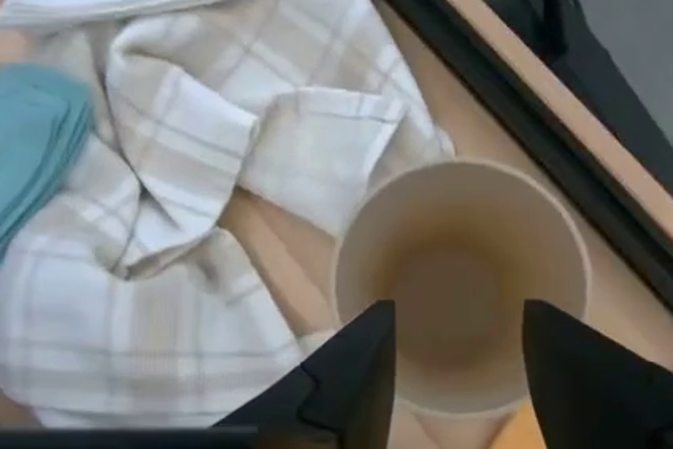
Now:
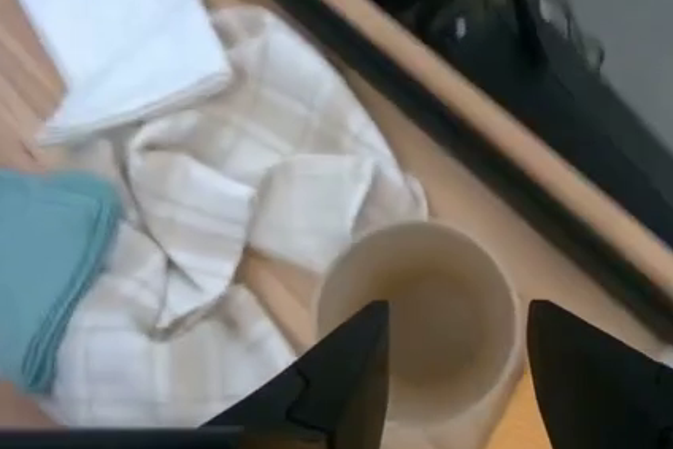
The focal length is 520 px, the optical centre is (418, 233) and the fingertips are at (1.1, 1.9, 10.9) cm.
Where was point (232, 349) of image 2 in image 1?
[209, 302]
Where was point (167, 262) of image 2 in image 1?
[141, 190]
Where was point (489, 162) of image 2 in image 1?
[533, 124]
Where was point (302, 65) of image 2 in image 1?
out of view
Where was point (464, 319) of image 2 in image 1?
[487, 295]
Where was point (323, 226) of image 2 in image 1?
[333, 172]
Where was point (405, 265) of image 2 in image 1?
[424, 226]
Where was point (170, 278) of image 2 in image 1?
[143, 209]
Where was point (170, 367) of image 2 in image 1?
[133, 313]
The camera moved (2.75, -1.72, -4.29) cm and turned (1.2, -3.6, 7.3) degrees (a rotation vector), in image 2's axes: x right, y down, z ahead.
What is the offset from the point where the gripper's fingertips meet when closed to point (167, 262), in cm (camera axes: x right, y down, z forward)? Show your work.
In image 1: (141, 190)
Lens distortion: small
Corrected for the turn = (141, 190) rotated by (-1.2, 3.6, -7.3) degrees = (179, 234)
Disparity in y = 234 − 262 = -28 px
Pixels from centre = 234 − 233 = 1 px
Depth = (focal length × move down − pixels from centre × move ahead) / disparity = (520 × (-1.72) − 1 × (-4.29)) / (-28) = (-894.4 − (-4.29)) / (-28) = -890.11 / (-28) = 31.8 cm
Right of the camera ≈ -15.5 cm
Down from the camera ≈ 1.8 cm
From the fingertips = (right, down, depth) − fingertips = (-15.5, 1.8, 31.8) − (1.1, 1.9, 10.9) = (-16.6, -0.1, 20.9) cm
Between the fingers? no
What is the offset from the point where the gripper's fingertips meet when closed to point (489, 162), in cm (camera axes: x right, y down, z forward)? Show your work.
In image 1: (533, 124)
Lens distortion: small
Corrected for the turn = (533, 124) rotated by (-1.2, 3.6, -7.3) degrees = (553, 118)
Disparity in x = 553 − 489 = 64 px
Pixels from centre = 553 − 418 = 135 px
Depth = (focal length × move right − pixels from centre × move ahead) / disparity = (520 × 2.75 − 135 × (-4.29)) / 64 = (1430 − (-579.15)) / 64 = 2009.15 / 64 = 31.4 cm
Right of the camera = (x − centre x) × depth / focal length = (489 − 418) × 31.4 / 520 = 4.3 cm
Down from the camera = (y − centre y) × depth / focal length = (162 − 233) × 31.4 / 520 = -4.3 cm
From the fingertips = (right, down, depth) − fingertips = (4.3, -4.3, 31.4) − (1.1, 1.9, 10.9) = (3.2, -6.2, 20.5) cm
Between the fingers? no
